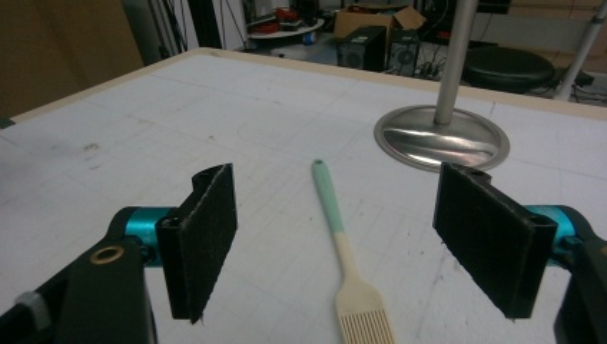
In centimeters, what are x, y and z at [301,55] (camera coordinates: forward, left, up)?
(260.7, 1.8, 97.4)

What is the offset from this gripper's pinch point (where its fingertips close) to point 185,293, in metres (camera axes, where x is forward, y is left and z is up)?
(-0.044, 0.035, -0.020)

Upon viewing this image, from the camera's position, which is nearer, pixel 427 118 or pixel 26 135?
pixel 427 118

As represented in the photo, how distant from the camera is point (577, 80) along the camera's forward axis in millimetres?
1833

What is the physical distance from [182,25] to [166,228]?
1498 millimetres

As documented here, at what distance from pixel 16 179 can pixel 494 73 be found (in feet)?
3.962

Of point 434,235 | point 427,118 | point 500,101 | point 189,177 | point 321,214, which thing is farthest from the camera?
point 500,101

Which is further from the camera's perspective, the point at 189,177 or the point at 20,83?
the point at 20,83

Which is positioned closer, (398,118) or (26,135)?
(398,118)

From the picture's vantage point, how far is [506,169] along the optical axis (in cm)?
30.9

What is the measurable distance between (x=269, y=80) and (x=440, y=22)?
2.213 metres

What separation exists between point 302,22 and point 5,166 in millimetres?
2875

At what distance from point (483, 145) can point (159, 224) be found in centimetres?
34.8

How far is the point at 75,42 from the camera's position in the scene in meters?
1.568

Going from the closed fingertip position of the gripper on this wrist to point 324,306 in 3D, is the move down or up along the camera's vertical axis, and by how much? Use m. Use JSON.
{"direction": "down", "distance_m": 0.084}

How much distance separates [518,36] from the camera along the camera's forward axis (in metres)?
1.653

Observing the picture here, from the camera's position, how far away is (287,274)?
0.231m

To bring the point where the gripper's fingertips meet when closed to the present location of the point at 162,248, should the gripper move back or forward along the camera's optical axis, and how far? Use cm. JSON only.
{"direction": "back", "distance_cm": 4.6}

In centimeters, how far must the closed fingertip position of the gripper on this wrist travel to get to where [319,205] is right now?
17.5

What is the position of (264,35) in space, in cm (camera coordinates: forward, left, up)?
(272.2, 34.5, 119.4)

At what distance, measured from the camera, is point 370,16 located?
2.385 meters

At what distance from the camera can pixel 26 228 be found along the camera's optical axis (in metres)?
0.287

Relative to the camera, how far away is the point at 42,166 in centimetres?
36.9

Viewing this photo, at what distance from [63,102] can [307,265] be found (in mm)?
558

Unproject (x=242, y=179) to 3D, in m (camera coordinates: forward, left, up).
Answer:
(0.324, 0.063, -0.009)

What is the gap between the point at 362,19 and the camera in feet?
8.009

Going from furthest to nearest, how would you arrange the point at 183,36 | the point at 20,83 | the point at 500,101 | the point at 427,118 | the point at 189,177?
the point at 20,83
the point at 183,36
the point at 500,101
the point at 427,118
the point at 189,177
